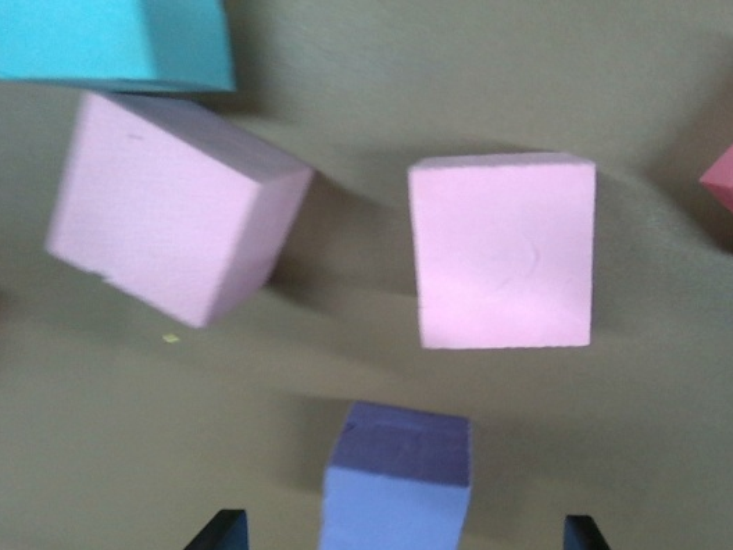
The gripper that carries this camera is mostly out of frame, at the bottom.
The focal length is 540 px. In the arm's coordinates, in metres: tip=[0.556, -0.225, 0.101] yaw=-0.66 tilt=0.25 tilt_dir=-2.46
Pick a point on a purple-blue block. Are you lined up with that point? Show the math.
Purple-blue block: at (397, 475)
Going straight down, the gripper lands at: (432, 391)
Gap right in the picture: about -0.010 m
Gap up in the picture: about -0.013 m
Picture right, in the arm's axes = (cos(yaw), sin(yaw)) = (cos(-0.66), sin(-0.66)) = (0.790, -0.613)
Picture up, in the arm's axes = (-sin(yaw), cos(yaw)) = (0.613, 0.790)
Move = gap right * picture right + gap up * picture up = -0.010 * (0.790, -0.613) + (-0.013) * (0.613, 0.790) = (-0.016, -0.004) m
Goal = tip + move = (0.556, -0.225) + (-0.016, -0.004) = (0.540, -0.229) m
Distance to move = sqrt((-0.016)^2 + (-0.004)^2) = 0.016 m
Lined up (within 0.02 m)? 0.016 < 0.02, so yes
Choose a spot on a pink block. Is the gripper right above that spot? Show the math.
Pink block: at (178, 204)
Going straight down, the gripper lands at: (432, 391)
Gap right in the picture: about -0.078 m
Gap up in the picture: about 0.098 m
Picture right, in the arm's axes = (cos(yaw), sin(yaw)) = (cos(-0.66), sin(-0.66)) = (0.790, -0.613)
Picture up, in the arm's axes = (-sin(yaw), cos(yaw)) = (0.613, 0.790)
Move = gap right * picture right + gap up * picture up = -0.078 * (0.790, -0.613) + 0.098 * (0.613, 0.790) = (-0.002, 0.125) m
Goal = tip + move = (0.556, -0.225) + (-0.002, 0.125) = (0.554, -0.100) m
Distance to move = sqrt((-0.002)^2 + 0.125^2) = 0.125 m
Lined up (within 0.02 m)? 0.125 >= 0.02, so no
